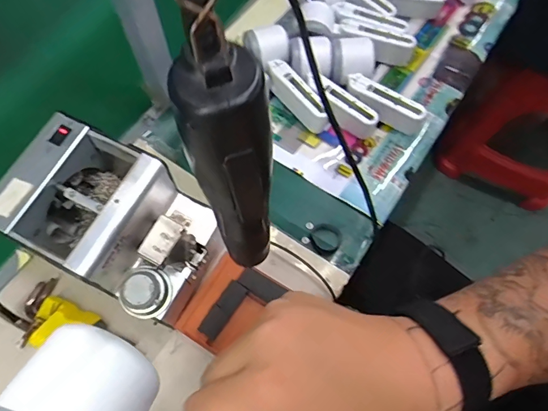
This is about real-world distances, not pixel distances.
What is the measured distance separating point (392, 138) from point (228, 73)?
45.1cm

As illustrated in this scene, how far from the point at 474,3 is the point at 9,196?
0.707 m

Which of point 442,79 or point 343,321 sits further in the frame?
point 442,79

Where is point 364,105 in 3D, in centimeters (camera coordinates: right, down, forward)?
(11.6, -12.8, 53.5)

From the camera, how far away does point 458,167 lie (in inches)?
57.28

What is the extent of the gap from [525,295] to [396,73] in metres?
0.434

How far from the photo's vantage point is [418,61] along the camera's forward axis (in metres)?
0.622

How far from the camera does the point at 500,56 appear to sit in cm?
110.8

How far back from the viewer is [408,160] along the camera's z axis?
543 millimetres

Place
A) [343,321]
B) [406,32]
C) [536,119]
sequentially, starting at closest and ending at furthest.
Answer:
[343,321], [406,32], [536,119]

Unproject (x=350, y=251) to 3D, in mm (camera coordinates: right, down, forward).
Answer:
(91, 55, 491)

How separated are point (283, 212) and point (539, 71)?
3.055 ft

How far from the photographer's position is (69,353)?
0.165 metres

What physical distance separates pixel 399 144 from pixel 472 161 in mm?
965

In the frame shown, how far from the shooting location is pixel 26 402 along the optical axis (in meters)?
0.148

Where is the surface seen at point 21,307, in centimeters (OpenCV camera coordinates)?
(-29.5, 11.9, 46.3)

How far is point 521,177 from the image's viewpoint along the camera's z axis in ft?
4.398

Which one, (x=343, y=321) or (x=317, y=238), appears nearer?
(x=343, y=321)

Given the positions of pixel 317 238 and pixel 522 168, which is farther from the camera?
pixel 522 168

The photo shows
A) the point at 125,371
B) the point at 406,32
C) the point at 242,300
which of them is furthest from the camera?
the point at 406,32

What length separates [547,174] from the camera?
1.308 meters

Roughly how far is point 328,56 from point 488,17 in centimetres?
29.1

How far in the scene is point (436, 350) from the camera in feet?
0.710
